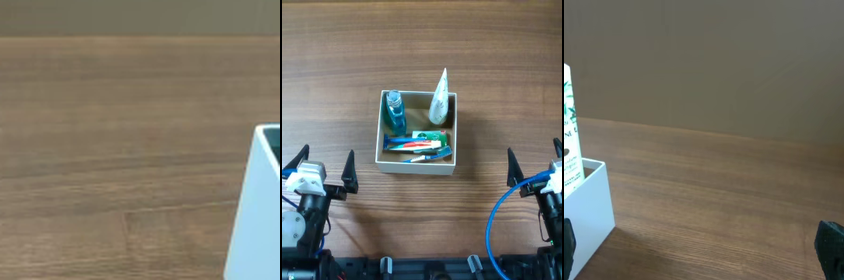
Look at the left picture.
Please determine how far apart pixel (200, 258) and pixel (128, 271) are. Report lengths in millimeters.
44 millimeters

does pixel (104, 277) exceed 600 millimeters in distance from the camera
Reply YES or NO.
NO

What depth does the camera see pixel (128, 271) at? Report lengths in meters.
0.349 meters

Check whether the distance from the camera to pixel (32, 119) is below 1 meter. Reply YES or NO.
YES

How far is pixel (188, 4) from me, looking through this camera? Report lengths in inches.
24.2 inches

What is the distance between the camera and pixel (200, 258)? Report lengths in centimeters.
36.3 centimeters

